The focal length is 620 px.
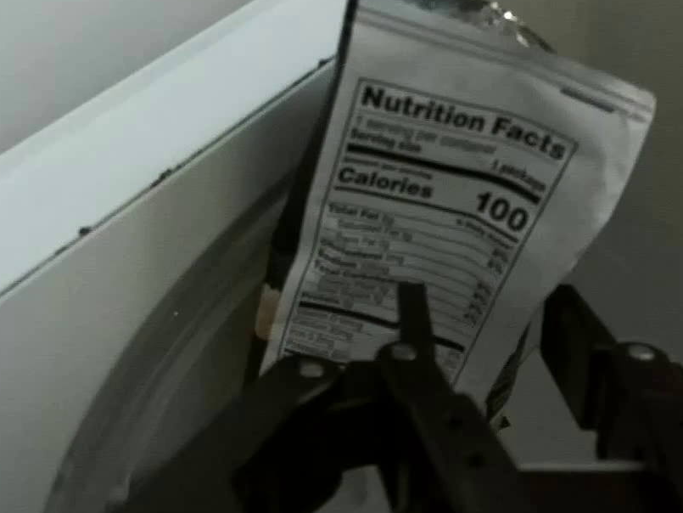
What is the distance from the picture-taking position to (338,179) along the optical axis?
14.8cm

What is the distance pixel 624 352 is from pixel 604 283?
255 millimetres

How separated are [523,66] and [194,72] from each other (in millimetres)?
85

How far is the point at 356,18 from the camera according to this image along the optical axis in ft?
0.42

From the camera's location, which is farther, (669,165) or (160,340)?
(669,165)

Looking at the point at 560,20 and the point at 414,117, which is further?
the point at 560,20

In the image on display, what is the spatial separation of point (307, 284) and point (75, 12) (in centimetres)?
9.4

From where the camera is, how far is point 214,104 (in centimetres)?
15.9

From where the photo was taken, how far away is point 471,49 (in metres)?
0.13

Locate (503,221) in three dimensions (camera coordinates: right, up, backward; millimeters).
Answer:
(41, 9, -155)

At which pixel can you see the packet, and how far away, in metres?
[444,168], 0.147 metres

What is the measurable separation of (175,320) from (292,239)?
4.3 cm

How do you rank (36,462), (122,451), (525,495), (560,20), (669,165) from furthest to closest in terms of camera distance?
(669,165)
(560,20)
(122,451)
(36,462)
(525,495)

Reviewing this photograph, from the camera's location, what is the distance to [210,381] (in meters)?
0.20

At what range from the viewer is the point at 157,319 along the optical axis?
0.553 ft

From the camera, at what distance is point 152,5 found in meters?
0.18

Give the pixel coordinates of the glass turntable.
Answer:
[155, 356]

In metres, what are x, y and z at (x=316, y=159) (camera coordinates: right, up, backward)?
(-0.006, 0.023, -0.146)

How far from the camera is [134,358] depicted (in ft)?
0.56
